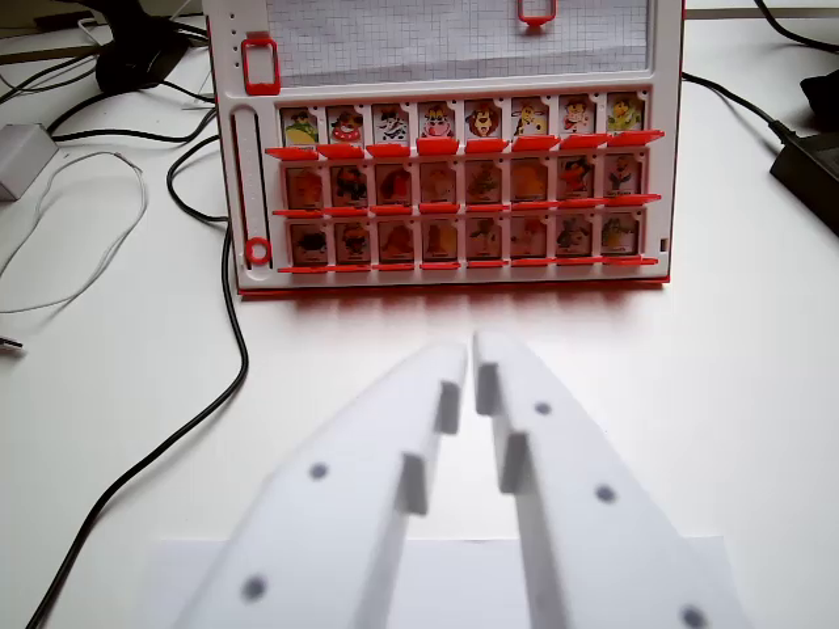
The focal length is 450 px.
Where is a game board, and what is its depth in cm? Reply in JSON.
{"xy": [452, 144], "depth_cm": 29.3}
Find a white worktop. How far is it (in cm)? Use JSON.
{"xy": [736, 393], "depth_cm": 27.2}
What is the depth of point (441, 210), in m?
0.31
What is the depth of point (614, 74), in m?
0.30
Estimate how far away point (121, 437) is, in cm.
27.8
